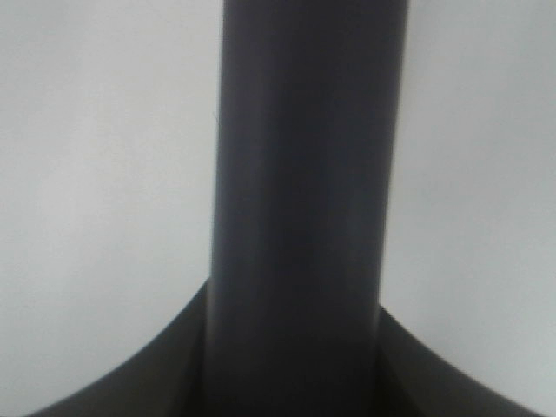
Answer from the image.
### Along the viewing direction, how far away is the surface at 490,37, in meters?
0.289

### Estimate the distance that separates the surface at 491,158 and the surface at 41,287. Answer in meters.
0.316

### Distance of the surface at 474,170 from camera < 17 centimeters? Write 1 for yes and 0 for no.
0

